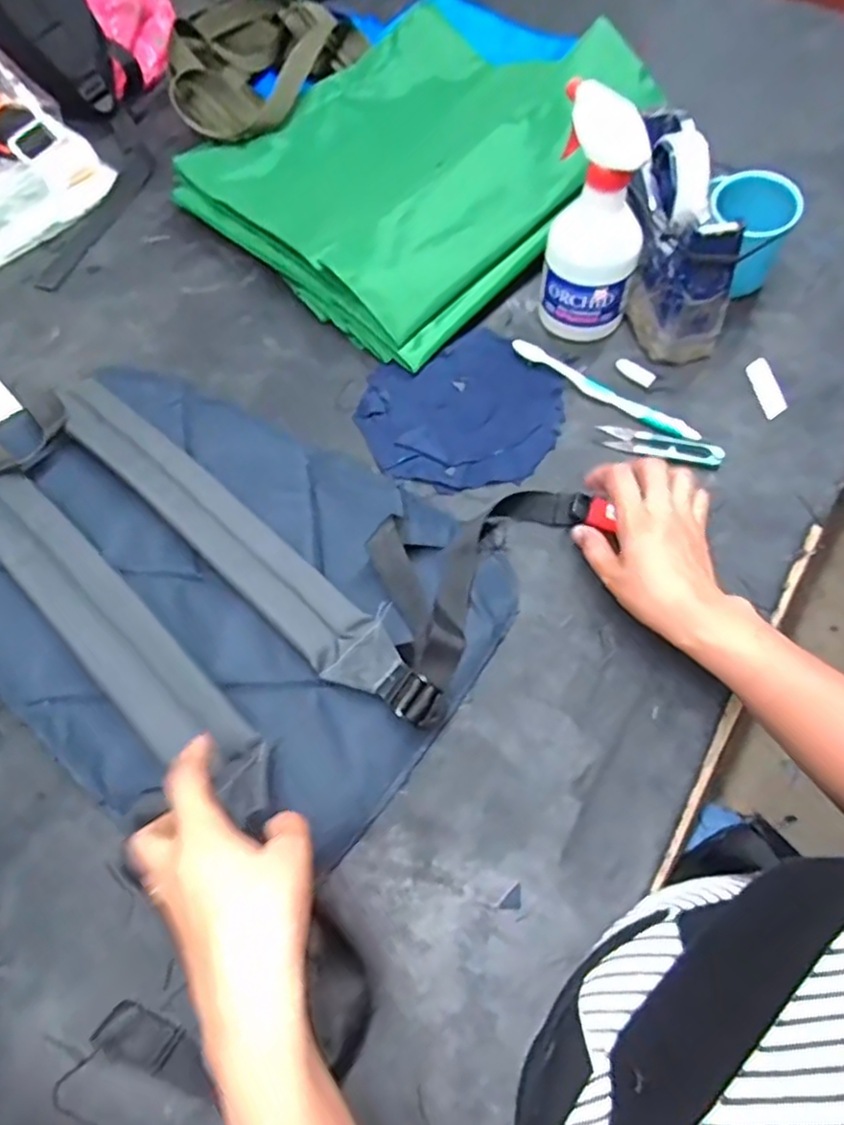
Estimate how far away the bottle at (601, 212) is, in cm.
55.1
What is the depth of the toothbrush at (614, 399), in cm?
58.2
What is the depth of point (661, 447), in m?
0.55
